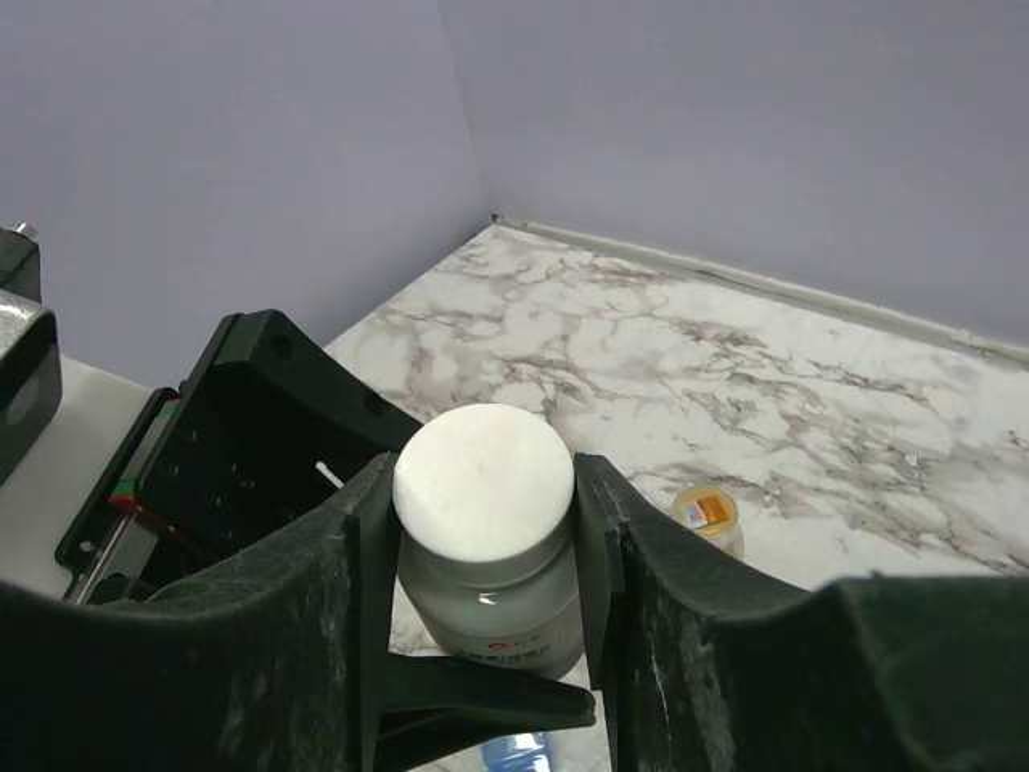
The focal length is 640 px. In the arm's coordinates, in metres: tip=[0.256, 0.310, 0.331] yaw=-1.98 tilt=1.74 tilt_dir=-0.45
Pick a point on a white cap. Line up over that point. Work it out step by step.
White cap: at (484, 478)
Spot straight below the gripper: (488, 466)
Gap right in the image ≈ 0.002 m
Gap up in the image ≈ -0.012 m
Image right, in the arm's axes = (cos(yaw), sin(yaw)) = (cos(-1.98), sin(-1.98)) = (-0.398, -0.917)
Image up, in the arm's axes = (-sin(yaw), cos(yaw)) = (0.917, -0.398)
Move = gap right * image right + gap up * image up = 0.002 * (-0.398, -0.917) + (-0.012) * (0.917, -0.398) = (-0.012, 0.003) m
New position = tip + move = (0.256, 0.310) + (-0.012, 0.003) = (0.244, 0.313) m
Length of the move = sqrt((-0.012)^2 + 0.003^2) = 0.012 m
Already lined up (within 0.02 m)? 0.012 < 0.02, so yes
